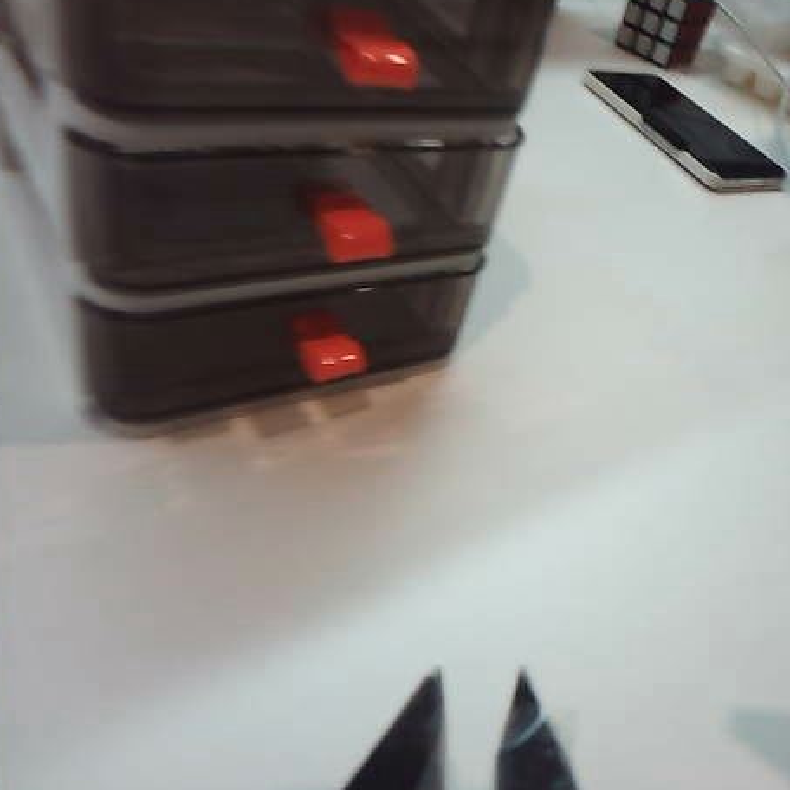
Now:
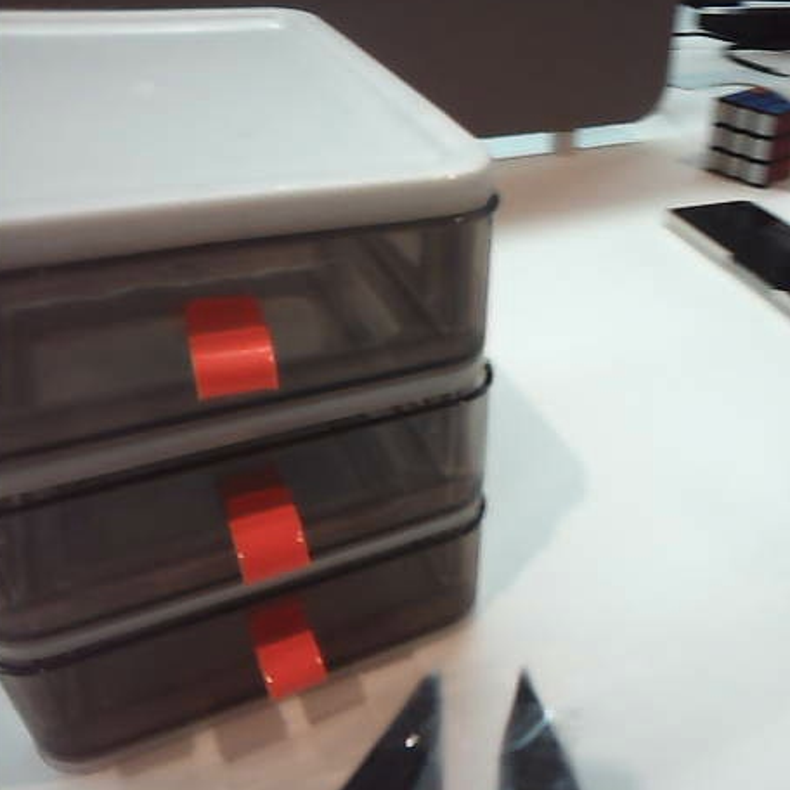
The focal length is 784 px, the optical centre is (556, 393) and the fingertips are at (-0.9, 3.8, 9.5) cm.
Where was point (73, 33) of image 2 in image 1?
out of view
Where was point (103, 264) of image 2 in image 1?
out of view
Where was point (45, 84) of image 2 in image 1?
out of view
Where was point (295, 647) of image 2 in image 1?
[338, 343]
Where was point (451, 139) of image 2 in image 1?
out of view
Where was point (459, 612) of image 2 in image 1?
[443, 352]
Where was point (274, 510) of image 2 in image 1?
[358, 210]
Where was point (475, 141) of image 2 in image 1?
out of view
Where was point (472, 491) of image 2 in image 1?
[483, 238]
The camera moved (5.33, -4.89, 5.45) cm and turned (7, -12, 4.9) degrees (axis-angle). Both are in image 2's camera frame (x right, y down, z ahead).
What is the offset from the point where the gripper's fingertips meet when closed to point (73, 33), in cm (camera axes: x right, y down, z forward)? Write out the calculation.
Match in image 1: out of view, so can't triangulate
Estimated depth: about 24.2 cm
Right of the camera = (x - centre x) * depth / focal length = (73 - 556) * 24.2 / 784 = -14.9 cm
Down from the camera = (y - centre y) * depth / focal length = (33 - 393) * 24.2 / 784 = -11.1 cm
From the fingertips = (right, down, depth) - fingertips = (-14.9, -11.1, 24.2) - (-0.9, 3.8, 9.5) = (-14.0, -14.9, 14.7) cm
If I closed now, would that point be between the fingertips? no
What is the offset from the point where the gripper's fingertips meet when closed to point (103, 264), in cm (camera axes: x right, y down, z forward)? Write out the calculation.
Match in image 1: out of view, so can't triangulate
Estimated depth: about 14.7 cm
Right of the camera = (x - centre x) * depth / focal length = (103 - 556) * 14.7 / 784 = -8.5 cm
Down from the camera = (y - centre y) * depth / focal length = (264 - 393) * 14.7 / 784 = -2.4 cm
From the fingertips = (right, down, depth) - fingertips = (-8.5, -2.4, 14.7) - (-0.9, 3.8, 9.5) = (-7.6, -6.2, 5.2) cm
If I closed now, would that point be between the fingertips? no
